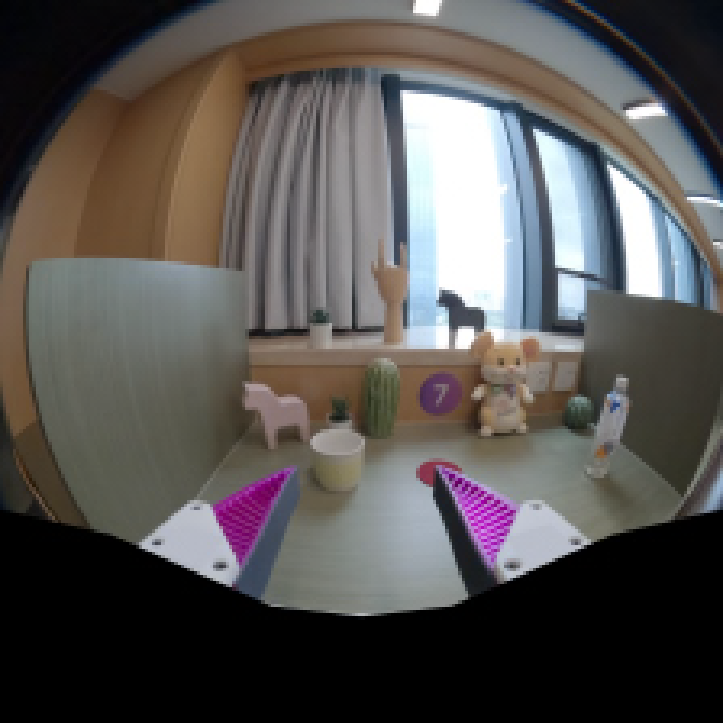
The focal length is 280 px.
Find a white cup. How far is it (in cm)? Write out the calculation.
Position in the image: (340, 459)
Edge pixels: (311, 459), (363, 459)
Span in pixels = 363 − 311 = 52 px
True span ≈ 8.7 cm
Depth = focal length × true span / span in pixels = 280 × 8.7 / 52 = 46.8 cm
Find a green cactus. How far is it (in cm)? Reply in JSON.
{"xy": [379, 395], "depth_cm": 62.6}
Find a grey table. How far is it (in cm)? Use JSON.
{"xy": [372, 550], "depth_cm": 33.0}
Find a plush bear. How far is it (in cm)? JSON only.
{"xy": [508, 388], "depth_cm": 62.2}
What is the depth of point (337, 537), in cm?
35.6
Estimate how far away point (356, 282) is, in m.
0.968
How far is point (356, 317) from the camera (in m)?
0.990
